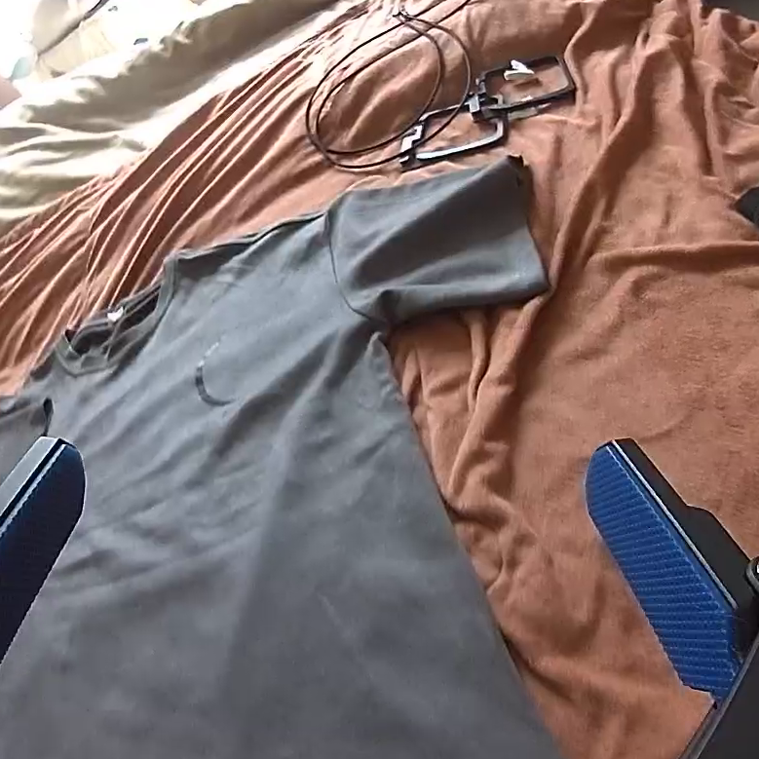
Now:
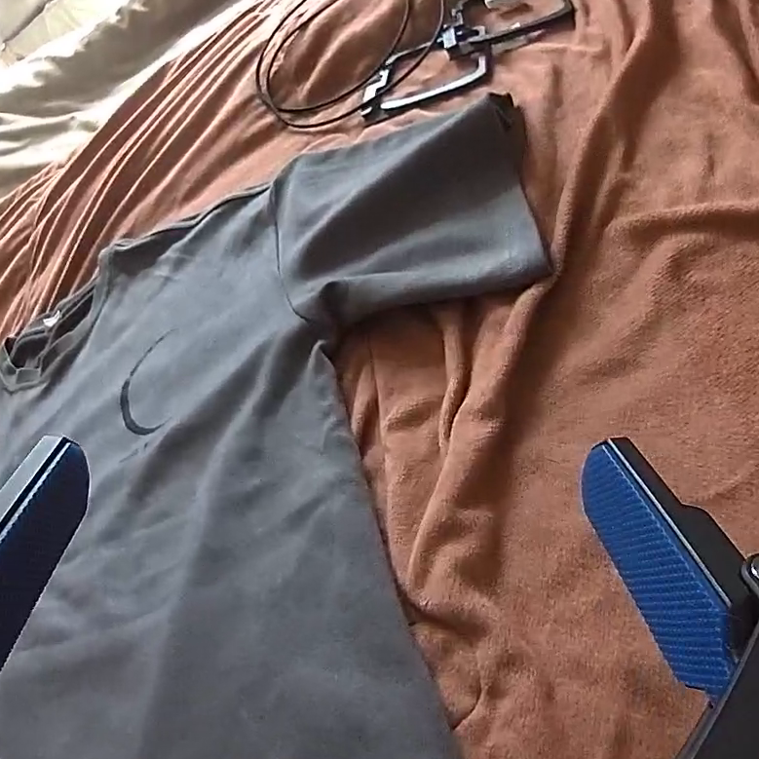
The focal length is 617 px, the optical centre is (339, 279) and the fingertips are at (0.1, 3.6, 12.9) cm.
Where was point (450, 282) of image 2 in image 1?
[475, 293]
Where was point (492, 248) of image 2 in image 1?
[506, 271]
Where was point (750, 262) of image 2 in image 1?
[688, 286]
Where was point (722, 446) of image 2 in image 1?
[662, 403]
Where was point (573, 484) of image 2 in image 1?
[561, 426]
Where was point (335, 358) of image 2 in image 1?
[388, 345]
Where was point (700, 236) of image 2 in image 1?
[654, 267]
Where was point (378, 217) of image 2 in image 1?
[419, 244]
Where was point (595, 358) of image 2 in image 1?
[577, 346]
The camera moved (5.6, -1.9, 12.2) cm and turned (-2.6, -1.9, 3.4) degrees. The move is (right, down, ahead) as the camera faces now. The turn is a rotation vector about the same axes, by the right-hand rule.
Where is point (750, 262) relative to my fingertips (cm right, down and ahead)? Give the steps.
Match in image 1: (688, 286)
Lens distortion: too large to triangulate
Estimated depth ≈ 25.3 cm
Right of the camera ≈ 20.1 cm
Down from the camera ≈ -0.9 cm
From the fingertips = (right, down, depth) − fingertips = (20.1, -0.9, 25.3) − (0.1, 3.6, 12.9) = (20.0, -4.5, 12.4) cm
Between the fingers? no
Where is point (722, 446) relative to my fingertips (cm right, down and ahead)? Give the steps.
Match in image 1: (662, 403)
Lens distortion: too large to triangulate
Estimated depth ≈ 21.5 cm
Right of the camera ≈ 16.0 cm
Down from the camera ≈ 7.0 cm
From the fingertips = (right, down, depth) − fingertips = (16.0, 7.0, 21.5) − (0.1, 3.6, 12.9) = (15.9, 3.4, 8.6) cm
Between the fingers? no
